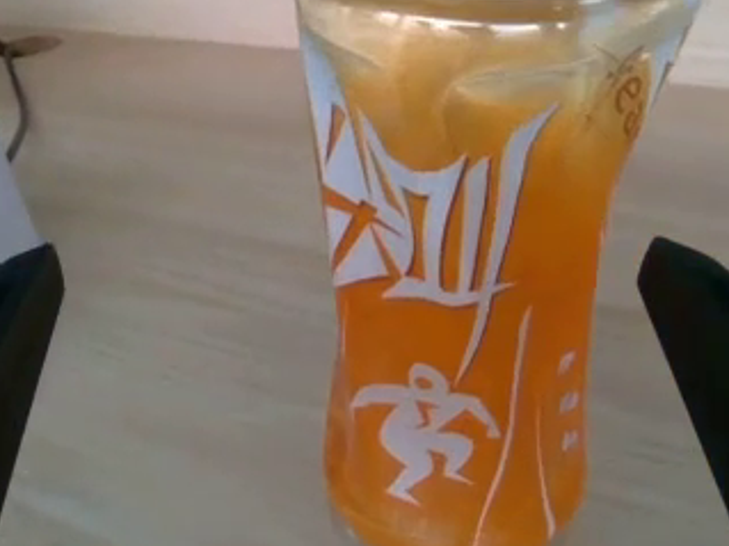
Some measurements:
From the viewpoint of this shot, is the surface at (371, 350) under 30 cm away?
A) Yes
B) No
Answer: A
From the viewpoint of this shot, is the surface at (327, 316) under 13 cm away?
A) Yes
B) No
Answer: B
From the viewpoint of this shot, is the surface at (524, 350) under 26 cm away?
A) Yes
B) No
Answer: A
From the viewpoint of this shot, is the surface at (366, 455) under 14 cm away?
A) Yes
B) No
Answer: B
